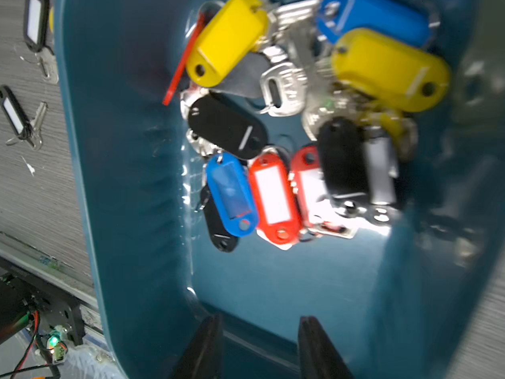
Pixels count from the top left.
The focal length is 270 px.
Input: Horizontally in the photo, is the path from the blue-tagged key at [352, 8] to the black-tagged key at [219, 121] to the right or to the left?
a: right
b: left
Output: b
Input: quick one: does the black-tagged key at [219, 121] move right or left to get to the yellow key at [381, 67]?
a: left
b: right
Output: b
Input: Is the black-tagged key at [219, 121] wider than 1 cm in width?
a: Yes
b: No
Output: a
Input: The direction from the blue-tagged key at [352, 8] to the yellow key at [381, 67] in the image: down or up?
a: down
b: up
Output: a
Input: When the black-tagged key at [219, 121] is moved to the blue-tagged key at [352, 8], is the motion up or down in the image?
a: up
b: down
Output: a
